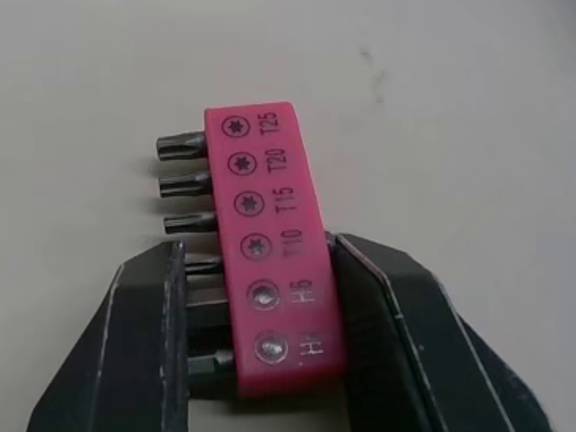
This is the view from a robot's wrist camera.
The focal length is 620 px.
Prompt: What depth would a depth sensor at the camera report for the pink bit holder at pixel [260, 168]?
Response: Approximately 10.1cm.

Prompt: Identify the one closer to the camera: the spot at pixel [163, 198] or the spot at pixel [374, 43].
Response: The spot at pixel [163, 198].

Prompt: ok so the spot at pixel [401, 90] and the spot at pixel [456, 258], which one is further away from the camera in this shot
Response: The spot at pixel [401, 90].

